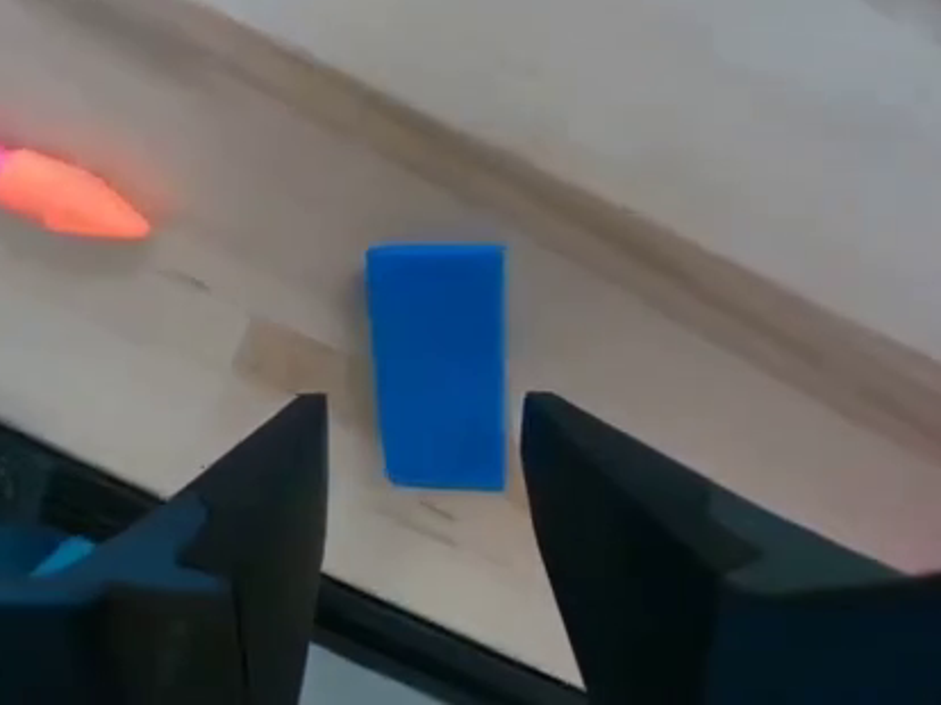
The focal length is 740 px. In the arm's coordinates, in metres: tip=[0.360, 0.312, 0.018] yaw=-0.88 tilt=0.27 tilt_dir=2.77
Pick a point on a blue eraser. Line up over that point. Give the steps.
Blue eraser: pixel (435, 362)
Where the gripper would land: (450, 368)
Error right in the image ≈ -0.002 m
Error up in the image ≈ 0.001 m
Image right, in the arm's axes = (cos(yaw), sin(yaw)) = (cos(-0.88), sin(-0.88)) = (0.637, -0.771)
Image up, in the arm's axes = (-sin(yaw), cos(yaw)) = (0.771, 0.637)
Move = error right * image right + error up * image up = -0.002 * (0.637, -0.771) + 0.001 * (0.771, 0.637) = (-0.001, 0.002) m
Goal = tip + move = (0.360, 0.312) + (-0.001, 0.002) = (0.359, 0.314) m
Distance to move = sqrt((-0.001)^2 + 0.002^2) = 0.002 m
Already lined up (within 0.02 m)? 0.002 < 0.02, so yes
